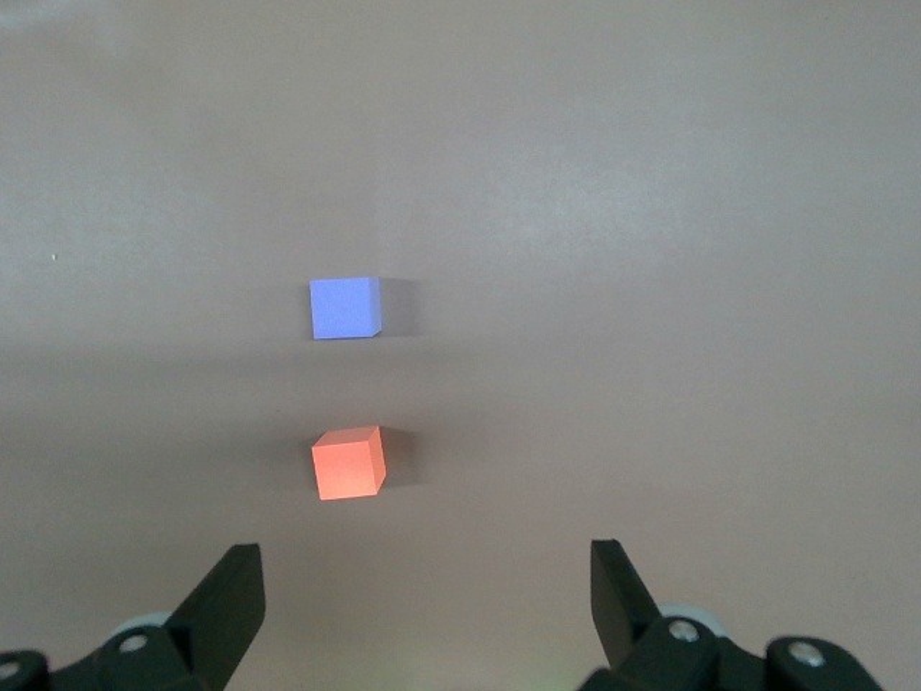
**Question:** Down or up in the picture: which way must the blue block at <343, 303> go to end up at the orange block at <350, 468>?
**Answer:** down

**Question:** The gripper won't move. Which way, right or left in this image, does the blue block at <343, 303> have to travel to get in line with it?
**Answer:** right

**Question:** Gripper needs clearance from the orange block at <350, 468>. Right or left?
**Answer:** right

